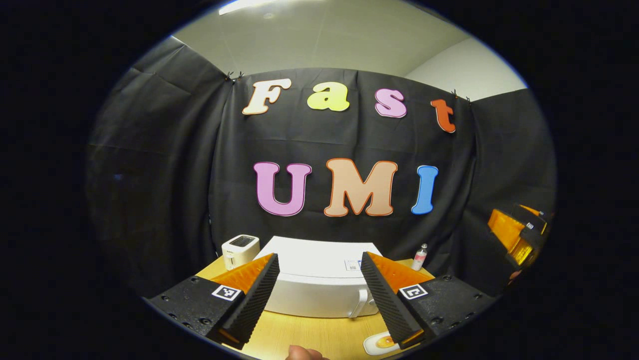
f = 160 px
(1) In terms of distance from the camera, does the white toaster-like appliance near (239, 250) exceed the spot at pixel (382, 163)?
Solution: no
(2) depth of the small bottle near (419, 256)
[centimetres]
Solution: 58 cm
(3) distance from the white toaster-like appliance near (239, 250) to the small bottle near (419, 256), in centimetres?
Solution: 80 cm
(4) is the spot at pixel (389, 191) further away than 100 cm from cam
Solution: no
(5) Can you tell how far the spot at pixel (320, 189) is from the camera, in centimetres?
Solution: 73 cm
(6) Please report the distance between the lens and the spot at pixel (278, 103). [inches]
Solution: 28 in
